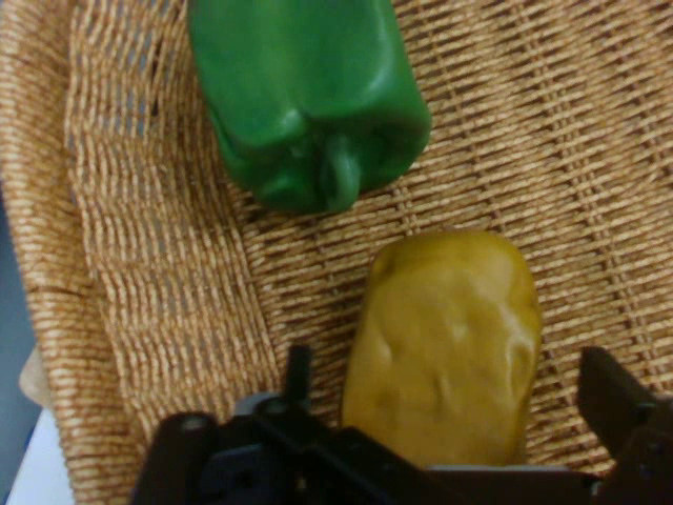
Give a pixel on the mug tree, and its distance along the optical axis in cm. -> Not in this picture.
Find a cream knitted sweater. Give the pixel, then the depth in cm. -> Not visible.
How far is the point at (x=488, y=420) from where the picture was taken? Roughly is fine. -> Roughly 17 cm.
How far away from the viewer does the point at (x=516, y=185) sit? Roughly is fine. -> Roughly 23 cm.
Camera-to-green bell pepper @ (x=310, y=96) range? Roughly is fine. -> Roughly 18 cm.
